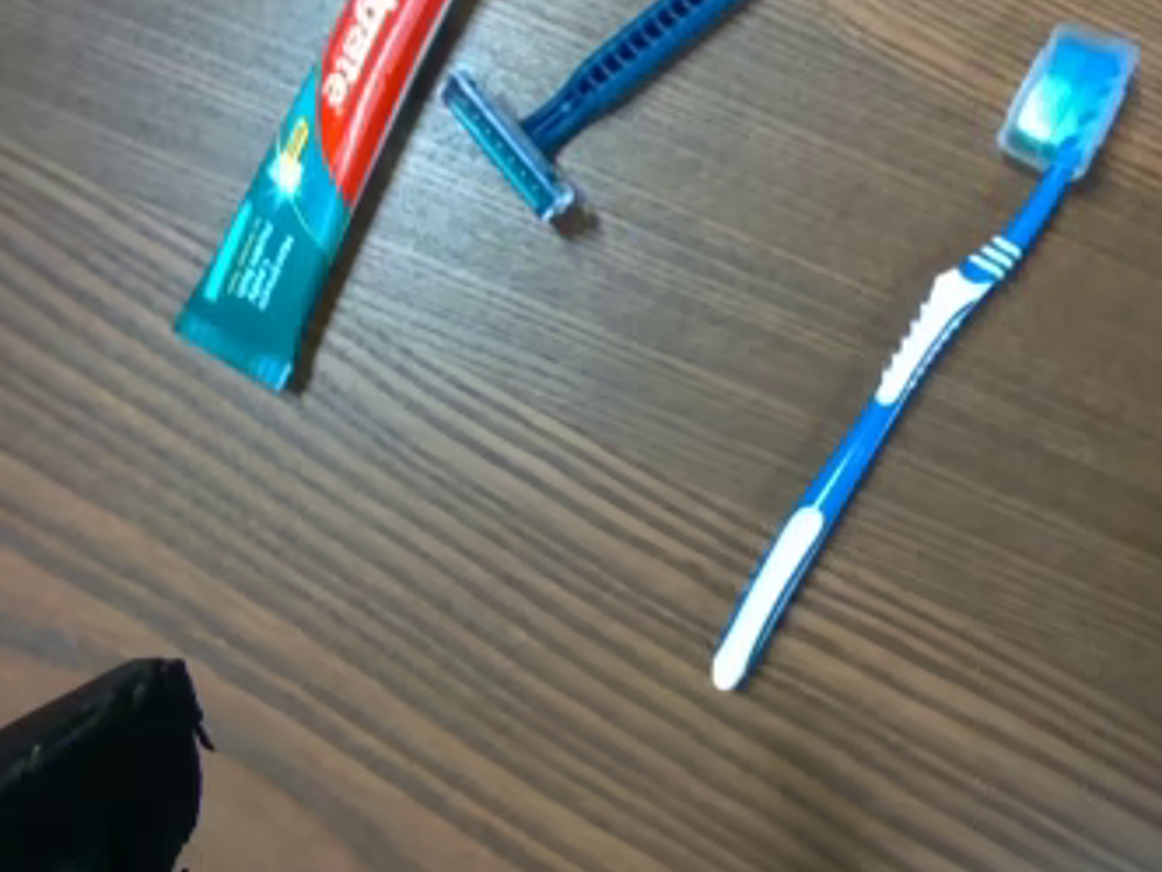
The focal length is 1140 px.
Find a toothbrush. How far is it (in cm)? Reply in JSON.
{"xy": [1079, 50], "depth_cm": 28.0}
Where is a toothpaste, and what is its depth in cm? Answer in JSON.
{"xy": [246, 313], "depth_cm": 28.0}
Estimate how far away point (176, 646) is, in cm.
28.3
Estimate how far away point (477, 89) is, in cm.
27.8
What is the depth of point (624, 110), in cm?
29.2
